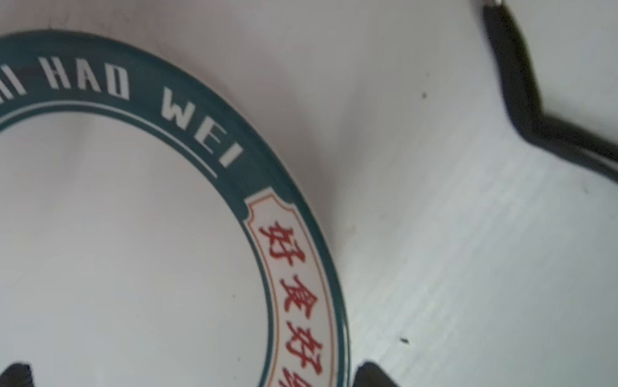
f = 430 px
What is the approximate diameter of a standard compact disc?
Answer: A standard compact disc is approximately 12 centimetres in diameter.
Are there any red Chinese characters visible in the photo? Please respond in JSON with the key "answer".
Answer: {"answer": "yes"}
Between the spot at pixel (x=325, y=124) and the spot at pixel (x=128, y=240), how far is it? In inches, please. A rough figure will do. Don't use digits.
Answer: three inches
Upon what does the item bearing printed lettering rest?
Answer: On a white surface.
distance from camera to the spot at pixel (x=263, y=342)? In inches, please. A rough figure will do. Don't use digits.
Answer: six inches
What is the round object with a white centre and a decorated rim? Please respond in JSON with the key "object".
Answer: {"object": "plate"}
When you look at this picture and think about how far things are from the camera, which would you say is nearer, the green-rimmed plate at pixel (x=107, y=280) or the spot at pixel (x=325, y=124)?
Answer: the spot at pixel (x=325, y=124)
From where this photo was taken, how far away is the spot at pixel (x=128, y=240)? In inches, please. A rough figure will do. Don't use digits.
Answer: six inches
